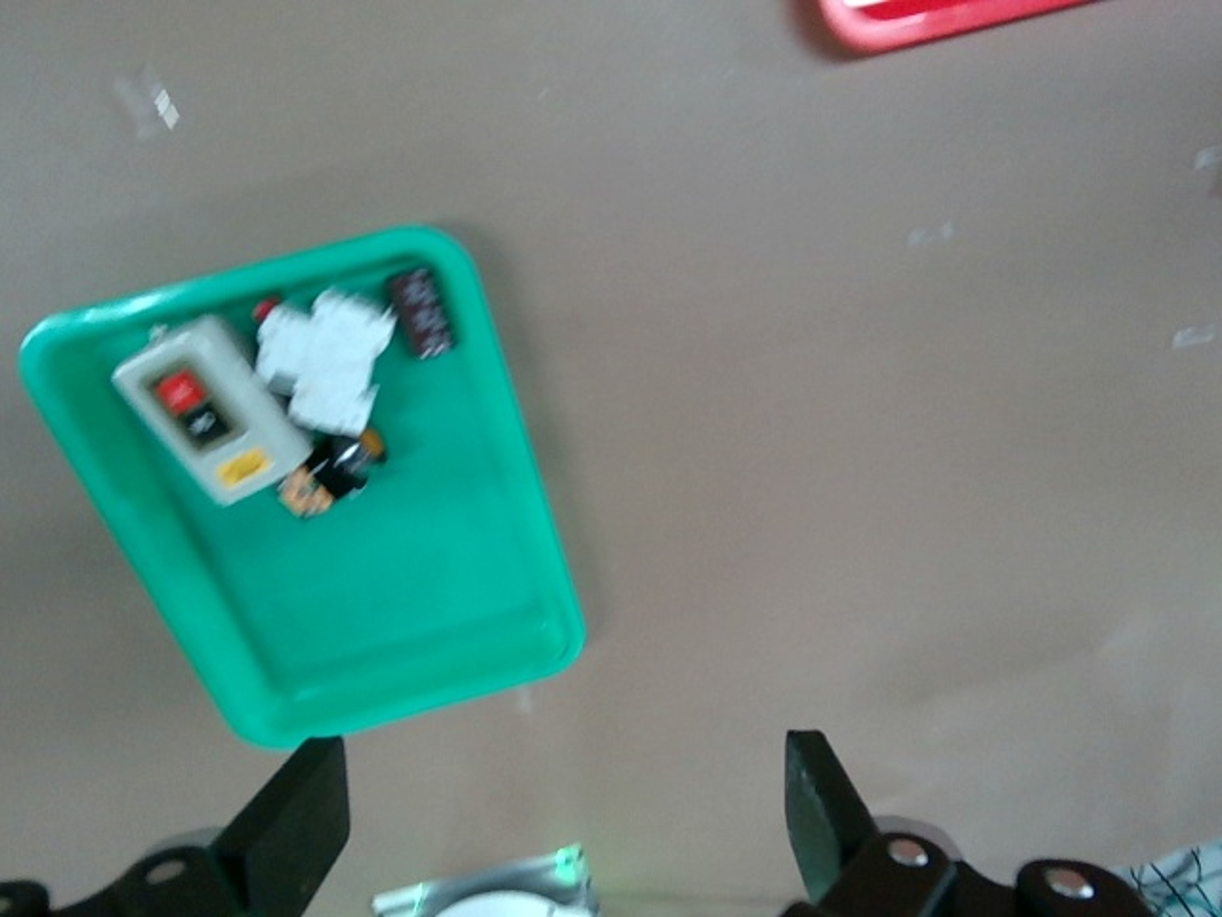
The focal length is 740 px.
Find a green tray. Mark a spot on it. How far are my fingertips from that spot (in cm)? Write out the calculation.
Where the fingertips would meet: pixel (570, 746), depth ≈ 16.4 cm
Green tray: pixel (422, 597), depth ≈ 54.3 cm
Forward = object depth - fingertip depth = 54.3 - 16.4 = 37.9 cm
Right of the fingertips ≈ -13.2 cm
Down from the fingertips ≈ 3.3 cm
Straight-line distance = √(forward² + right² + down²) = √(37.9² + (-13.2)² + 3.3²) = 40.3 cm
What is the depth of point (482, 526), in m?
0.53
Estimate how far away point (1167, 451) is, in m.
0.60
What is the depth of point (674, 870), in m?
0.71
